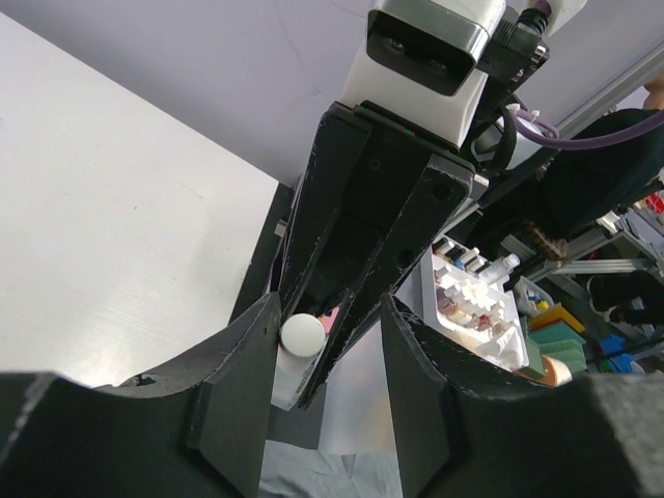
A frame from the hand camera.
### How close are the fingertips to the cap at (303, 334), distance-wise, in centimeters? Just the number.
1.5

